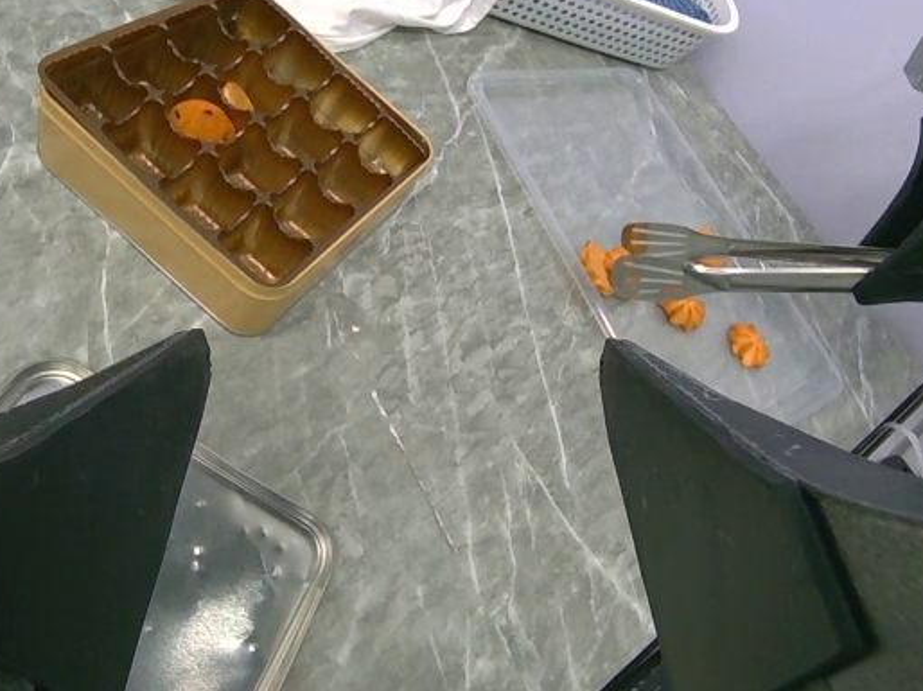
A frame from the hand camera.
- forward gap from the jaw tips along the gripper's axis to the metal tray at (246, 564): 27 millimeters
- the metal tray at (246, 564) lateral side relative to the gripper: left
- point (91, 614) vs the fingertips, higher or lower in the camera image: lower
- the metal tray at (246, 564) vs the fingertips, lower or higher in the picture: lower
